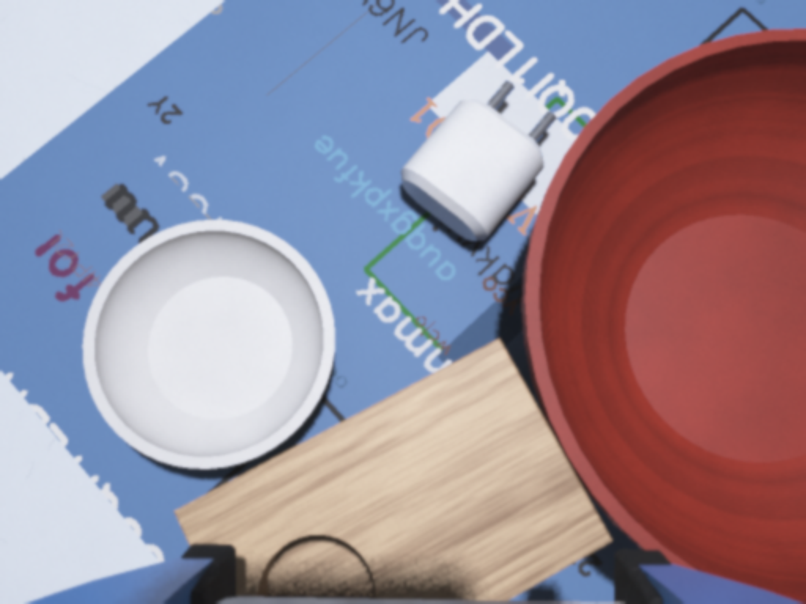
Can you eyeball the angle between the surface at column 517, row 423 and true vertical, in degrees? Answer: 90
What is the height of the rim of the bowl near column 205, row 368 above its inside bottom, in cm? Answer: 1.6
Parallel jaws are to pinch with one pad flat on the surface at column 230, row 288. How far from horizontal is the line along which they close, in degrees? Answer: 90
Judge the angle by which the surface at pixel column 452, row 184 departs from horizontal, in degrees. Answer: 0
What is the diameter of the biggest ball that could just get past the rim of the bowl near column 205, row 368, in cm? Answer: 7.5
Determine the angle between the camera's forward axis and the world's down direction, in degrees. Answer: 11
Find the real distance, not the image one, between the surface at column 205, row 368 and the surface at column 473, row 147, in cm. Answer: 11.9
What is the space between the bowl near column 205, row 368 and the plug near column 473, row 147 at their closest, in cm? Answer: 4.5
